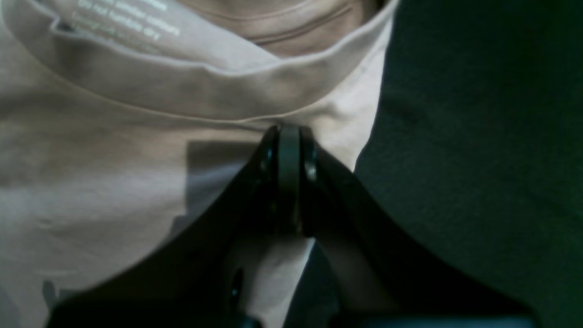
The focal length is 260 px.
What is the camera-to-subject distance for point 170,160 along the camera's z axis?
11.5 cm

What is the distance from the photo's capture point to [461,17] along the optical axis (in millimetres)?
120

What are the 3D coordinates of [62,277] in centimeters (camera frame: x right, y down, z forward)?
(-11.2, 5.6, 12.4)

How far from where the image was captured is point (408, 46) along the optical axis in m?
0.121

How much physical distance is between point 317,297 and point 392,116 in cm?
9.7

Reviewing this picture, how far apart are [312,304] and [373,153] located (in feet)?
0.269

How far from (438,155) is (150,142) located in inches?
5.43

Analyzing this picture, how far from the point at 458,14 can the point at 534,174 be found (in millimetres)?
92

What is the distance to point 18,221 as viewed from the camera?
11.6 cm

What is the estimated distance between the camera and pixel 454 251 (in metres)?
0.135

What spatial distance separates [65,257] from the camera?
0.122m

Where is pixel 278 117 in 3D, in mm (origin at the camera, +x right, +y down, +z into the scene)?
(-6, -21, 115)

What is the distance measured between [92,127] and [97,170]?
19mm

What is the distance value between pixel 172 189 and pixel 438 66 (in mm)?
137

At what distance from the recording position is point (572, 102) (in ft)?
0.417

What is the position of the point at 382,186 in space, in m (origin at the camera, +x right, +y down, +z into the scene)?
(0.046, 0.011, 0.128)

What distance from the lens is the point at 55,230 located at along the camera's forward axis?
0.118 metres

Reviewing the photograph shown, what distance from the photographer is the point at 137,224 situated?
11.8cm
